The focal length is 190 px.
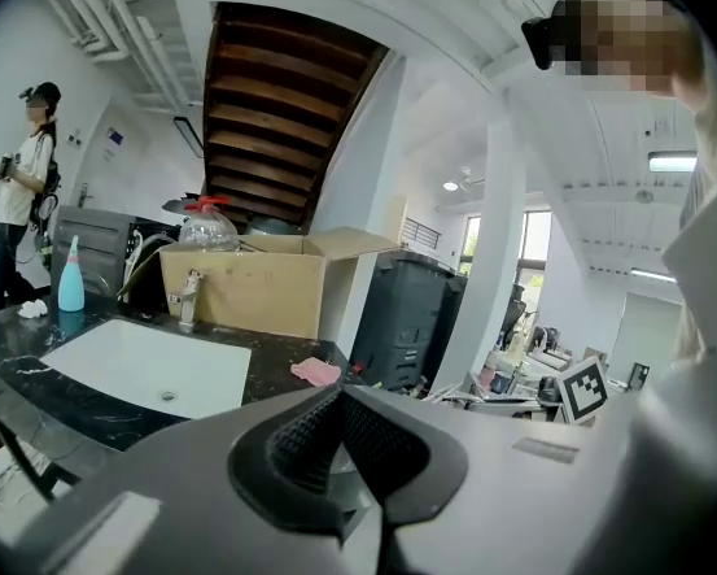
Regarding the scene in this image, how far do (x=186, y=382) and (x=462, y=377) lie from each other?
1.395 metres

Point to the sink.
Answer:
[148, 366]

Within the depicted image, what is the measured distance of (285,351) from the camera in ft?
1.702

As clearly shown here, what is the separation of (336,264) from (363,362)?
624 mm

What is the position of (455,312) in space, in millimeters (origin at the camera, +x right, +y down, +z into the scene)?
(764, 188, 1464)

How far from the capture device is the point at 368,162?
107.5cm

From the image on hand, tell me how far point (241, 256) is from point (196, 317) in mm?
261

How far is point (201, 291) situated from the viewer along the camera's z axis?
1.619ft

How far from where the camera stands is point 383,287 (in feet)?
3.689

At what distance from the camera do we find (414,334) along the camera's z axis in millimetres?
1180

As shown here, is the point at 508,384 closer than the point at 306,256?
No

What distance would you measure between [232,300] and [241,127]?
1.804 metres

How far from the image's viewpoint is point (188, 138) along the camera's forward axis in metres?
1.713

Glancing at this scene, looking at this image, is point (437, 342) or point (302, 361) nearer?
point (302, 361)

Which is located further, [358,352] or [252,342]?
[358,352]

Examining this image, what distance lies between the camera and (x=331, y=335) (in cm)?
103.1

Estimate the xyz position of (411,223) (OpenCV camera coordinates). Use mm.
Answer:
(1176, -1394, 4179)

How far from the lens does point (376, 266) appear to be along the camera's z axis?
1166 millimetres
